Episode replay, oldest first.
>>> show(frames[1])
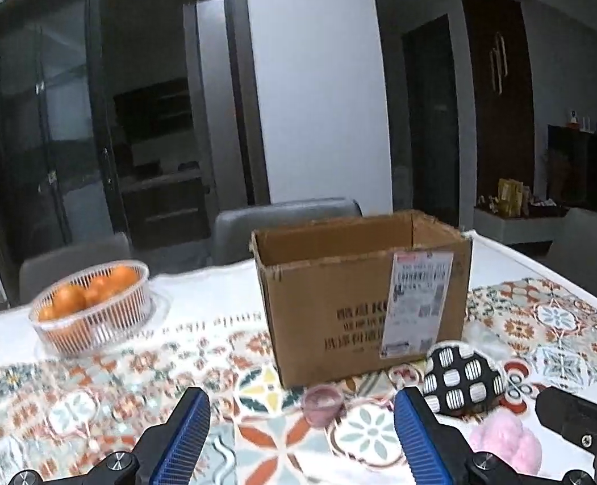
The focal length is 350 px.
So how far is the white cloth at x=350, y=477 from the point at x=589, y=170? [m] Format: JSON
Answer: {"result_m": 3.57}
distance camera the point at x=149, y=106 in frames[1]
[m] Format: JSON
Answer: {"result_m": 3.18}
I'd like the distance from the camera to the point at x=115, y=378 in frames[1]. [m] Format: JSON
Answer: {"result_m": 0.41}
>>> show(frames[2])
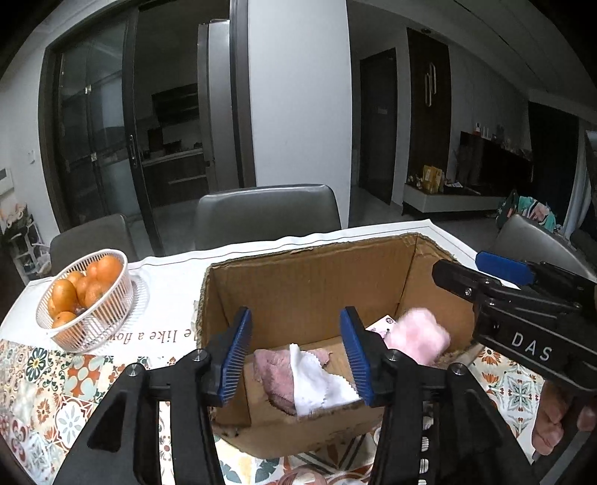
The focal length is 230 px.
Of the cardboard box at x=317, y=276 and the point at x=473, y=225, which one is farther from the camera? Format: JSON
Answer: {"result": "point at x=473, y=225"}
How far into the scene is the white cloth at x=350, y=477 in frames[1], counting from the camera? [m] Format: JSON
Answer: {"result_m": 0.24}
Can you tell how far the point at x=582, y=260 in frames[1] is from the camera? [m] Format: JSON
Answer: {"result_m": 0.56}
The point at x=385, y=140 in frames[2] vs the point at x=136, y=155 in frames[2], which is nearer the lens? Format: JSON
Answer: {"result": "point at x=136, y=155 in frames[2]"}
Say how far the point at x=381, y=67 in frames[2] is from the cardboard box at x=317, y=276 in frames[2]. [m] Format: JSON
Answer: {"result_m": 3.18}
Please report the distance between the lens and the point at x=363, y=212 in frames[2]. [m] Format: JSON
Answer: {"result_m": 2.55}
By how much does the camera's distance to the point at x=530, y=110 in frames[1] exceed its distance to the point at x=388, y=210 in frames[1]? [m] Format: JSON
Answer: {"result_m": 0.69}
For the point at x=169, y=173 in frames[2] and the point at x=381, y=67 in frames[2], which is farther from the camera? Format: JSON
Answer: {"result": "point at x=169, y=173 in frames[2]"}
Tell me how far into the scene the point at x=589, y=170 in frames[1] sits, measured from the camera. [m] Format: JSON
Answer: {"result_m": 2.41}
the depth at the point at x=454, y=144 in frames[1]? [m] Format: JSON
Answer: {"result_m": 2.79}
